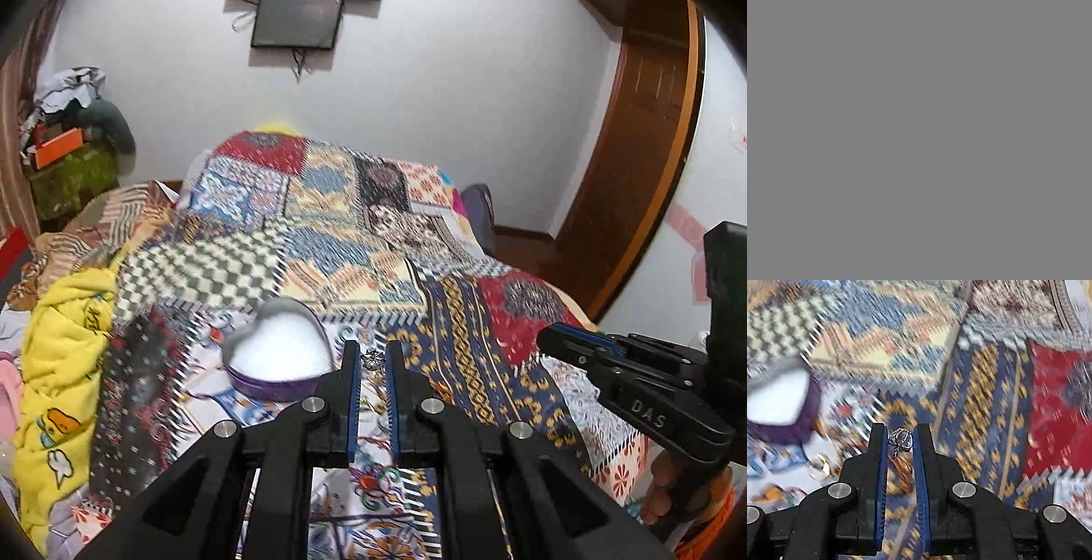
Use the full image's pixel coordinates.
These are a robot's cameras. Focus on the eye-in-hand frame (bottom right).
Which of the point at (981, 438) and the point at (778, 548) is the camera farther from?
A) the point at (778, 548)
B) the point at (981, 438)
B)
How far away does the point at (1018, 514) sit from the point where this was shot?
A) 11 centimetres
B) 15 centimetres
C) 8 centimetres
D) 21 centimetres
C)
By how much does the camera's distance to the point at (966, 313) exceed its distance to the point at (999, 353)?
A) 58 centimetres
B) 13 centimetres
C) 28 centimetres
B)
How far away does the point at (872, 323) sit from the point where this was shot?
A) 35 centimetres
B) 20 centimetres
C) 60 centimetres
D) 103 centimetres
A)
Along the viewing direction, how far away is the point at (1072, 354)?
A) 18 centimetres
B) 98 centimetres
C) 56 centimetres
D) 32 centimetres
D)
